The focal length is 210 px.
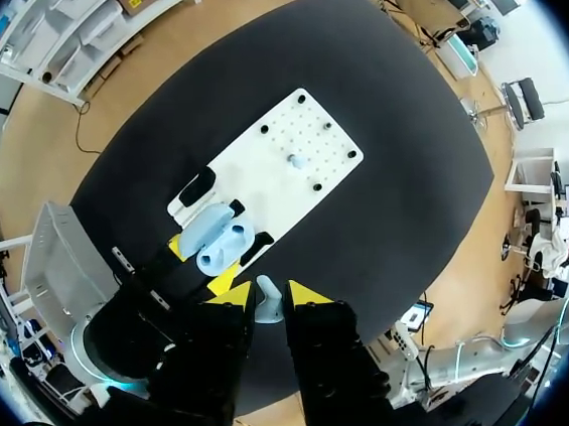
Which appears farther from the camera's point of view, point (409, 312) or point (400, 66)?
point (409, 312)

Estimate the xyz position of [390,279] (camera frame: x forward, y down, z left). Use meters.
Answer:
(0.368, 0.131, -0.208)

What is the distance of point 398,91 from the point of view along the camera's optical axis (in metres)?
0.332

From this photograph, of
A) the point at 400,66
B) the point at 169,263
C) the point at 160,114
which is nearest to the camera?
the point at 169,263

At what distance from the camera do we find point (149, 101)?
28.6 cm

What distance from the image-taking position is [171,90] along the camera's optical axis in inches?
11.39

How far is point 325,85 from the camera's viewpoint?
0.318 m

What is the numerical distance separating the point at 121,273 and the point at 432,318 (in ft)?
5.838

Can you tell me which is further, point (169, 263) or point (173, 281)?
point (173, 281)

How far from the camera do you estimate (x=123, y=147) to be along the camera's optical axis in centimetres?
28.8

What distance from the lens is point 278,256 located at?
1.105 feet

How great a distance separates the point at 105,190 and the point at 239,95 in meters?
0.302

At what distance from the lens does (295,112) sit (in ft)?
1.018

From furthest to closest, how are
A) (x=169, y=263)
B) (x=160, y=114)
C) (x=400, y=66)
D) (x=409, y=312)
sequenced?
1. (x=409, y=312)
2. (x=400, y=66)
3. (x=160, y=114)
4. (x=169, y=263)

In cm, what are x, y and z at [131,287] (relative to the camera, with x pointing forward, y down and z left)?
(15.0, 7.0, 13.9)

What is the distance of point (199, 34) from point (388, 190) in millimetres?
1427

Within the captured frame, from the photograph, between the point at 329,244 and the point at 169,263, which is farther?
the point at 329,244

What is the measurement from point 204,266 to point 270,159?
0.211 meters

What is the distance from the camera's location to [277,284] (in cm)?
34.2

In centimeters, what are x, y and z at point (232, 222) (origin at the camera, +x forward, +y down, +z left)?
(14.4, 0.6, 3.6)

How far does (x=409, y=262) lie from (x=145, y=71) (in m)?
1.598

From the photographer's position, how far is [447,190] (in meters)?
0.365

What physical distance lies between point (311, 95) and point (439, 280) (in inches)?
57.37
